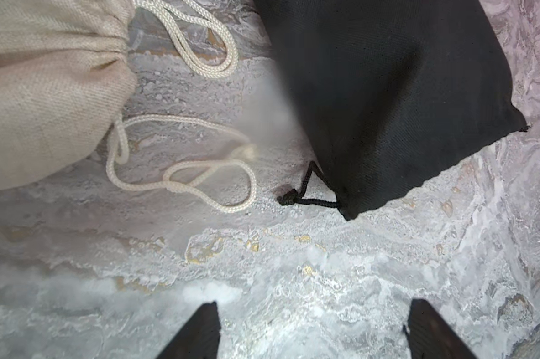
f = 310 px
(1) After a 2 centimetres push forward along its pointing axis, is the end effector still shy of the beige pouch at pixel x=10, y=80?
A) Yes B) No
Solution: A) Yes
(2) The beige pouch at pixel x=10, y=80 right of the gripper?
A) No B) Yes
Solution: A) No
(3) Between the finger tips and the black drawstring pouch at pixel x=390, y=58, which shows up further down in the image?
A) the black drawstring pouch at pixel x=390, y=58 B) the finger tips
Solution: B) the finger tips
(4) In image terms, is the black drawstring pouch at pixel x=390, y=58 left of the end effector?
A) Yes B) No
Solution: B) No
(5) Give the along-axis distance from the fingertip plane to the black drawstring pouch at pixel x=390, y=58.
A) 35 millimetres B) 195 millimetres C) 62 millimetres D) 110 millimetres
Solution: D) 110 millimetres
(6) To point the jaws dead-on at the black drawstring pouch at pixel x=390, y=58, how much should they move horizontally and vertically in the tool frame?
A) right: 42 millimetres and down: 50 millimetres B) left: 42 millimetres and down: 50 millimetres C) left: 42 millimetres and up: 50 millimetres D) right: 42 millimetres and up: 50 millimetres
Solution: D) right: 42 millimetres and up: 50 millimetres
